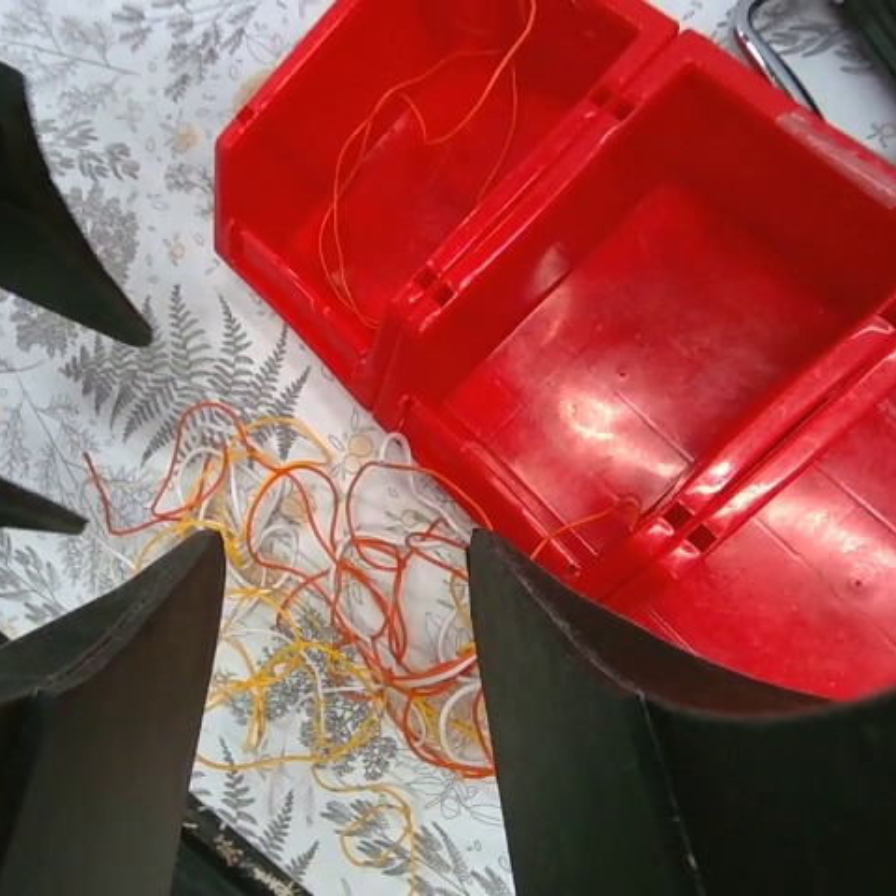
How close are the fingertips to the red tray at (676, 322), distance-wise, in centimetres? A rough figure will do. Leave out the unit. 23
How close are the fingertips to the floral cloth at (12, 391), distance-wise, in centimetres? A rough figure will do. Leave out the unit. 36
